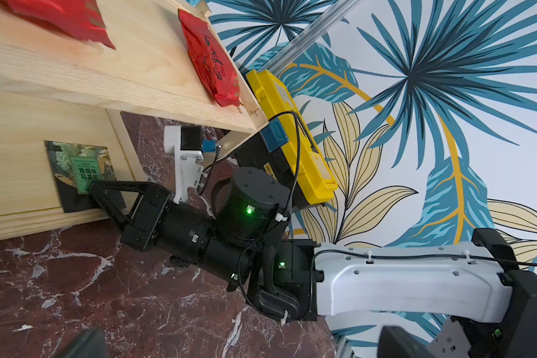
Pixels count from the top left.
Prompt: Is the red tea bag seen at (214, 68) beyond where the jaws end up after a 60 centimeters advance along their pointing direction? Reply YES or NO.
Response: NO.

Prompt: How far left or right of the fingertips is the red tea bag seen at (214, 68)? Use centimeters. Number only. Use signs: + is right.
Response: -2.6

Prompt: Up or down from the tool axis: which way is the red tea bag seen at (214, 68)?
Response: up

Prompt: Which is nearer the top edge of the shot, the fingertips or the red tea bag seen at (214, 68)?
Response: The red tea bag seen at (214, 68).

